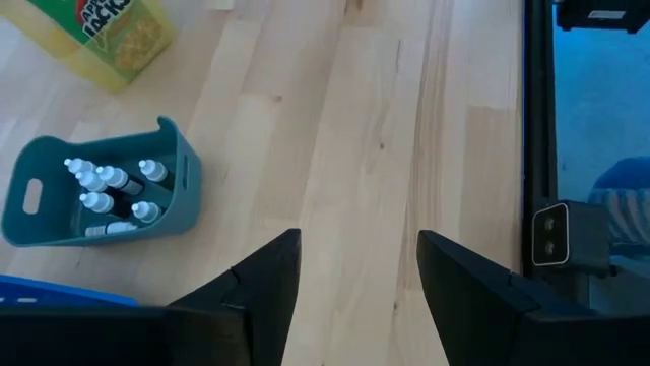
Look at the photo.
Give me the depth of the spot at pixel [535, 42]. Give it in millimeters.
332 millimetres

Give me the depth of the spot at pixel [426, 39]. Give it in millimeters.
352 millimetres

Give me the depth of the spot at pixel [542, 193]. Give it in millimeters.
280 millimetres

